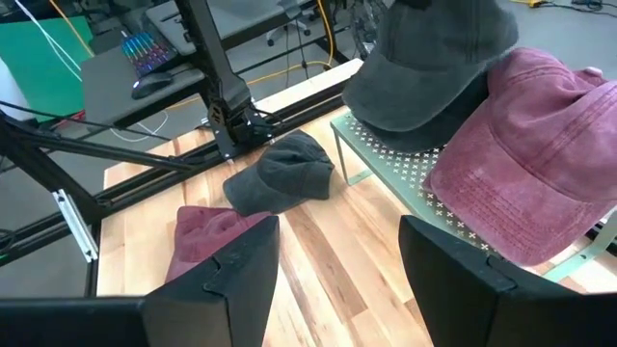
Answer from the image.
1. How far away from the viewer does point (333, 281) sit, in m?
I'd say 0.48 m.
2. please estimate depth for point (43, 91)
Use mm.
Its depth is about 2837 mm.
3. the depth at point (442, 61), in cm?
Its depth is about 35 cm.
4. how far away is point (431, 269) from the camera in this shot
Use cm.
Roughly 8 cm from the viewpoint.
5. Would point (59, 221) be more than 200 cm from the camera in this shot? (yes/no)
no
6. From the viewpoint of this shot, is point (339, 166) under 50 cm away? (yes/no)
no
